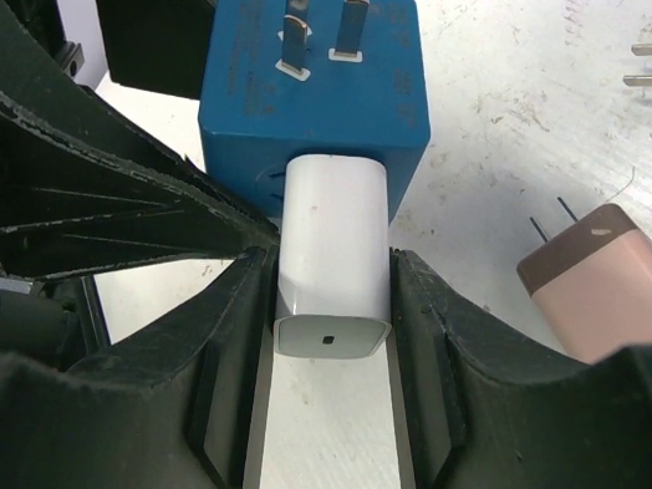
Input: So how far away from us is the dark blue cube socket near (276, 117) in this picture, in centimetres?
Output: 13.6 cm
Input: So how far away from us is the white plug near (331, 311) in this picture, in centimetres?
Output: 11.7 cm
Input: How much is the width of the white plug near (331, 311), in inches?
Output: 1.0 in
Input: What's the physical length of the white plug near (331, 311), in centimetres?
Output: 5.0 cm
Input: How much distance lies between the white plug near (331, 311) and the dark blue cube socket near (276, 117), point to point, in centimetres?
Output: 5.1 cm
